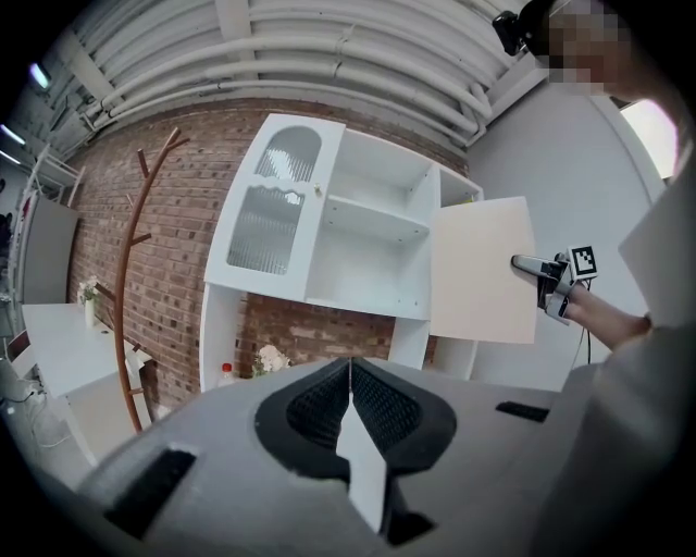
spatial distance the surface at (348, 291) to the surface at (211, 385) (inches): 25
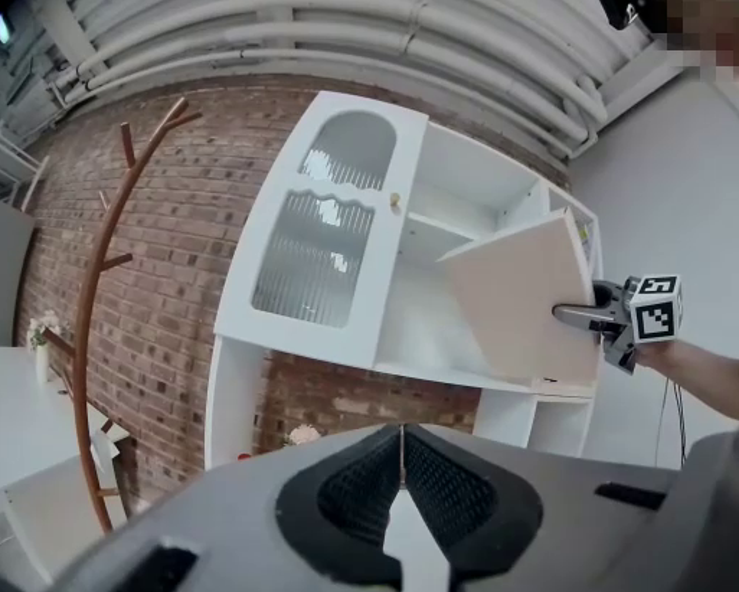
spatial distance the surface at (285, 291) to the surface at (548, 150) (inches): 67
